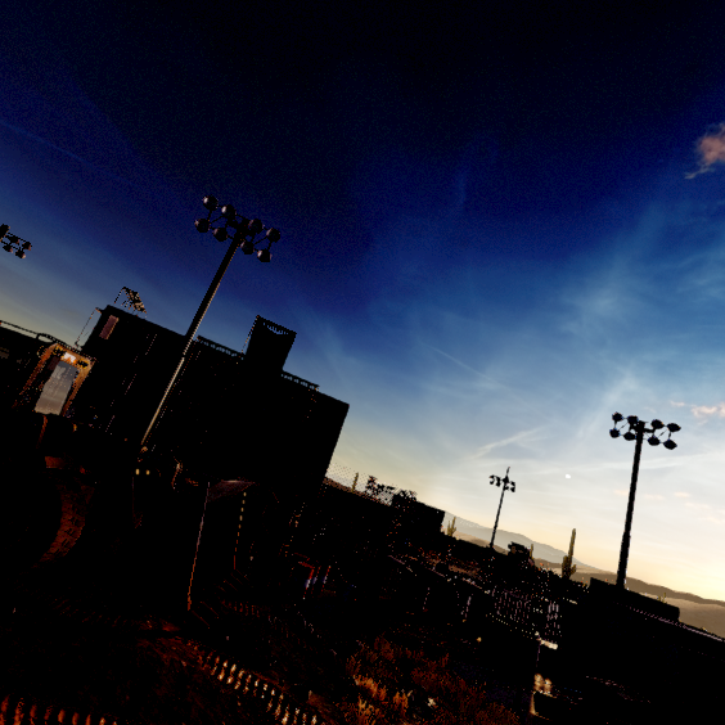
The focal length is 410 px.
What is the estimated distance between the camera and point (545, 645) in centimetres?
1553

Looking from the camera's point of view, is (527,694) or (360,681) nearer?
(360,681)

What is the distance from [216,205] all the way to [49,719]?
13.5 meters

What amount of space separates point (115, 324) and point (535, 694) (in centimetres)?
4284

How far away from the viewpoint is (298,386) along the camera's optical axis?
4128 centimetres

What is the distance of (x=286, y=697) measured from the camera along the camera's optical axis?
21.2ft

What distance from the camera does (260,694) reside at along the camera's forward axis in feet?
20.2

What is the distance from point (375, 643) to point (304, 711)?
15.5 feet

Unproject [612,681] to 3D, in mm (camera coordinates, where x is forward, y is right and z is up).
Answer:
(11801, 7215, -9230)

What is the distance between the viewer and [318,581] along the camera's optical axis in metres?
13.7

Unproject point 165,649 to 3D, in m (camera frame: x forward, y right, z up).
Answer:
(6.40, -3.11, -4.51)

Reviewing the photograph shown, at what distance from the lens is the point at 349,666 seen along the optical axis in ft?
27.8

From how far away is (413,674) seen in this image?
31.4 feet

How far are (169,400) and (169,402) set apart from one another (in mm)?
277

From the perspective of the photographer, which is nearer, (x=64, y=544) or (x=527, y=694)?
(x=64, y=544)

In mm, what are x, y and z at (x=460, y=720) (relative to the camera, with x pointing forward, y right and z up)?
(8030, 1927, -7051)

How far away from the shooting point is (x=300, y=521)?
1349 inches

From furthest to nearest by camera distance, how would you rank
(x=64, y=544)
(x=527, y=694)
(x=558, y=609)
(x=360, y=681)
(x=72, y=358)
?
(x=558, y=609) > (x=527, y=694) > (x=72, y=358) > (x=360, y=681) > (x=64, y=544)

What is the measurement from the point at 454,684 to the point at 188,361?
3464 centimetres

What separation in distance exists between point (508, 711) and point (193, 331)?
13587 millimetres

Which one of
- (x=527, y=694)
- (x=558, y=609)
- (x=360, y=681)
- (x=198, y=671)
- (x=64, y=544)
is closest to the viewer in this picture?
(x=198, y=671)

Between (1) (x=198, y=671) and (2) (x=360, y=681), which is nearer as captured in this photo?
(1) (x=198, y=671)

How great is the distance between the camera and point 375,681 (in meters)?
8.66
